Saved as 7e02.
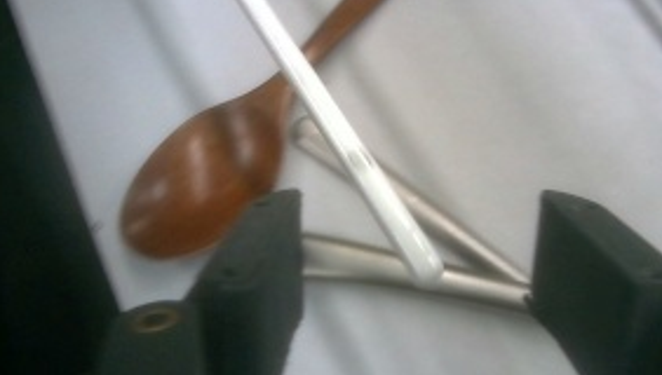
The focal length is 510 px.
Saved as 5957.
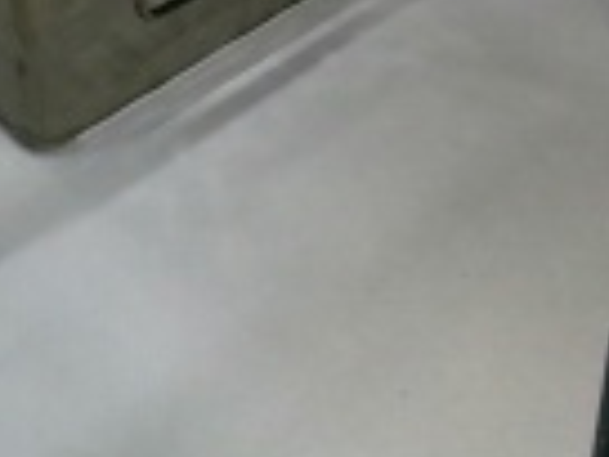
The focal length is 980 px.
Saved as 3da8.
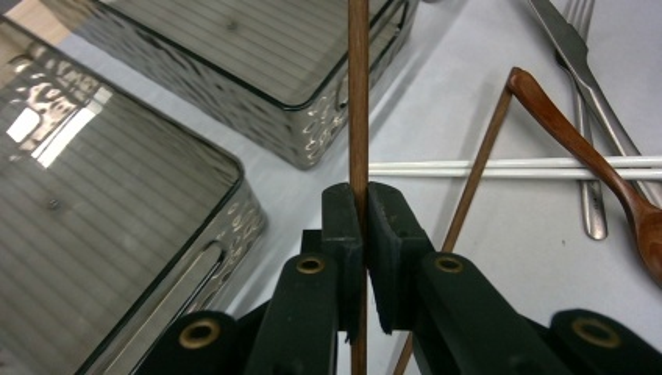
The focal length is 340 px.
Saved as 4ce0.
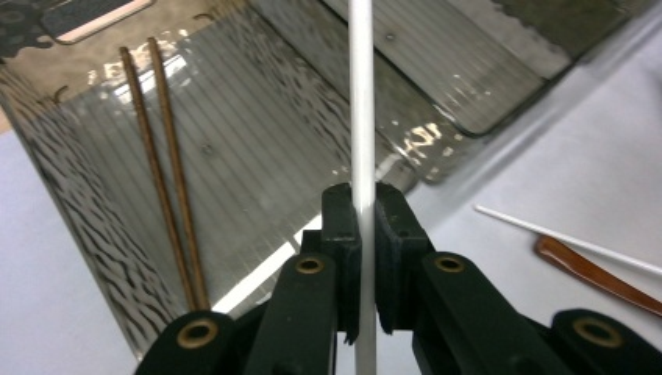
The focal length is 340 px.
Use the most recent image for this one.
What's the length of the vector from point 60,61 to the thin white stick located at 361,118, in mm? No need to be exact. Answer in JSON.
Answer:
{"value_mm": 293}
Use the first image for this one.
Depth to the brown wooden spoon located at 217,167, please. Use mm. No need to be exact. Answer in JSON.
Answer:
{"value_mm": 169}
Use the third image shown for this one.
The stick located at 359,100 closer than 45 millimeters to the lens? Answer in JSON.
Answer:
{"value": false}
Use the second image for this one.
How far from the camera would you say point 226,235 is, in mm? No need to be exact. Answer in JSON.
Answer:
{"value_mm": 266}
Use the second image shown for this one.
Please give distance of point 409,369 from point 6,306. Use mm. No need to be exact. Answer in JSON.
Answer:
{"value_mm": 103}
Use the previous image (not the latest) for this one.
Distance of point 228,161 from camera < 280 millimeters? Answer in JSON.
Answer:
{"value": true}
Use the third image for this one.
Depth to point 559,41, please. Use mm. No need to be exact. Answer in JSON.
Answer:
{"value_mm": 255}
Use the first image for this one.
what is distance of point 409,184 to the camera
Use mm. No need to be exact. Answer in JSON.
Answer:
{"value_mm": 188}
